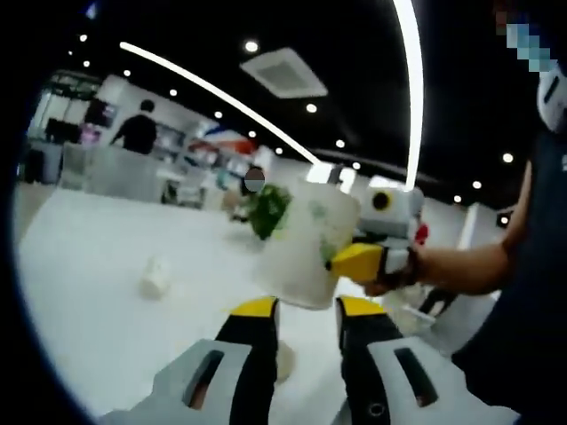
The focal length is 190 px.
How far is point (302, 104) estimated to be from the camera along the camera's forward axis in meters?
3.503

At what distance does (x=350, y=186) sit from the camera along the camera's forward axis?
18.789 ft

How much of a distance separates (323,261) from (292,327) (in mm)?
353

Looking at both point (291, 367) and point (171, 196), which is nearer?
point (291, 367)

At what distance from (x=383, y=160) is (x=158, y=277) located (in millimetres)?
5163

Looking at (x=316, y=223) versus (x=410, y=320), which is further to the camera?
(x=410, y=320)

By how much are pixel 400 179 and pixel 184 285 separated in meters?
5.866

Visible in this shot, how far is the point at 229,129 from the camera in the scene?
5541 mm

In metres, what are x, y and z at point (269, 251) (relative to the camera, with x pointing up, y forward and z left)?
(-0.028, 0.134, 0.010)

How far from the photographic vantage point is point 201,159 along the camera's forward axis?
200.00 inches

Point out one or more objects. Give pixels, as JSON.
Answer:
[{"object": "white table", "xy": [79, 292]}]

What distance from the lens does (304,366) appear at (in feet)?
0.858

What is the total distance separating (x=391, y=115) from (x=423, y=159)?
1584mm

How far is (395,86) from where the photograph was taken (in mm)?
1768

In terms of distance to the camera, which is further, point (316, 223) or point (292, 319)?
point (292, 319)

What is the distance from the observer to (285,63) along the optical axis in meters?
1.754

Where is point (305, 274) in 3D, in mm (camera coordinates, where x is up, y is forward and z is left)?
(-40, 118, -14)

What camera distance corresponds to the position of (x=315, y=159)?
6.182 meters
